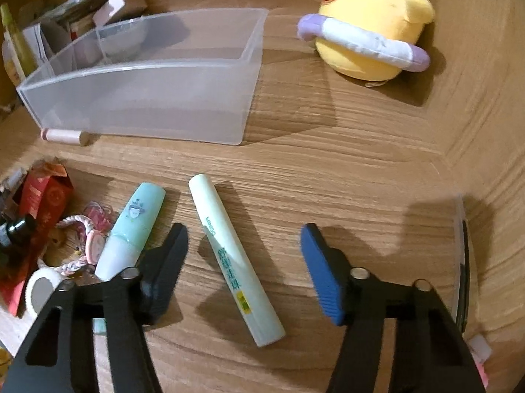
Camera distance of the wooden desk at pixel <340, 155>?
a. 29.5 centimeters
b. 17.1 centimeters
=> b
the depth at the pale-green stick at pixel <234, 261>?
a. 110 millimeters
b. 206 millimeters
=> a
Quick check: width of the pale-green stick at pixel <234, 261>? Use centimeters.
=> 1.5 centimeters.
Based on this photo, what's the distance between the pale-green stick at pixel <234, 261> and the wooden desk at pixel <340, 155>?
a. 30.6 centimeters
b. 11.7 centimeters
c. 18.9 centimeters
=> b
